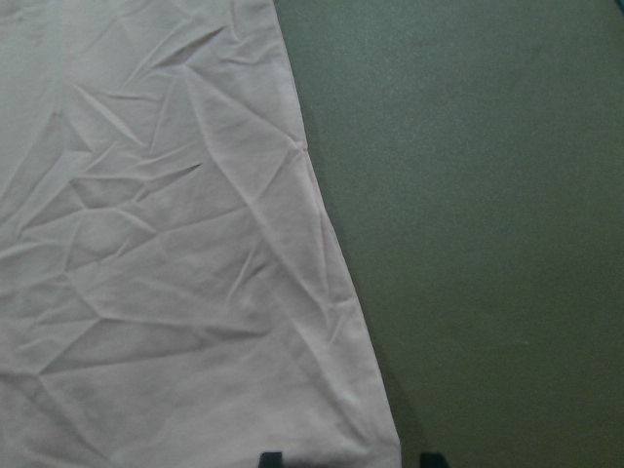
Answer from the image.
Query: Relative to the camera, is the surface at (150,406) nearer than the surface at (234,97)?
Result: Yes
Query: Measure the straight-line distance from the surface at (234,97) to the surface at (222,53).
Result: About 2.7 centimetres
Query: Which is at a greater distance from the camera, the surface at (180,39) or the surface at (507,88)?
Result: The surface at (180,39)
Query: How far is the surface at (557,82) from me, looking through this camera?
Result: About 19.4 centimetres
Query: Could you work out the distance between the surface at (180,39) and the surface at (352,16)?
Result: About 8.6 centimetres
